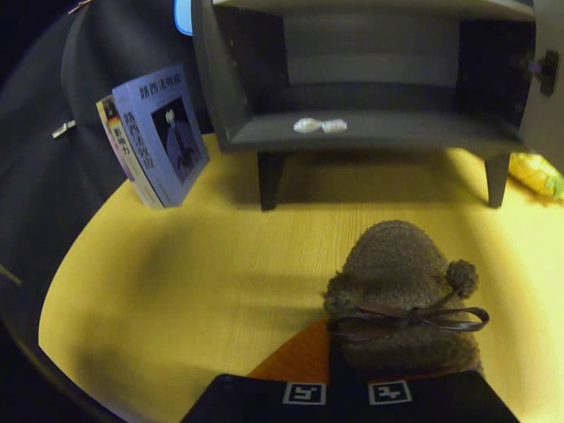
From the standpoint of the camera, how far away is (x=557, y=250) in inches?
6.94

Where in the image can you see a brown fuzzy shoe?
(400,294)

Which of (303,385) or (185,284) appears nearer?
(303,385)

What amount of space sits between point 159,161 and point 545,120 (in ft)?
1.625

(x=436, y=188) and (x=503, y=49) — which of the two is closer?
(x=503, y=49)

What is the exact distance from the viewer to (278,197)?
0.373 meters

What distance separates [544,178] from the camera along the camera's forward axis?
8.82 inches

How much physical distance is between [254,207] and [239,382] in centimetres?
30.5

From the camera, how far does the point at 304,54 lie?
423 mm

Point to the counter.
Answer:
[171,294]

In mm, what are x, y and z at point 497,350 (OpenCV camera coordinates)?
(176, 147, 131)

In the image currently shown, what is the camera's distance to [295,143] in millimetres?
244

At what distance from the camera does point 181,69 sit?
0.396 m

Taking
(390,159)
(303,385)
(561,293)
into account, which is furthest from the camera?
(390,159)

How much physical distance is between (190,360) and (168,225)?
23.5 centimetres

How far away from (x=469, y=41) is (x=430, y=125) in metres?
0.277

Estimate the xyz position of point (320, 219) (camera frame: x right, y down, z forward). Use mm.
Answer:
(48, 11, 319)

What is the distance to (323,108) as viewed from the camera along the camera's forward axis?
312mm

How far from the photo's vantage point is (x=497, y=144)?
18.1 centimetres
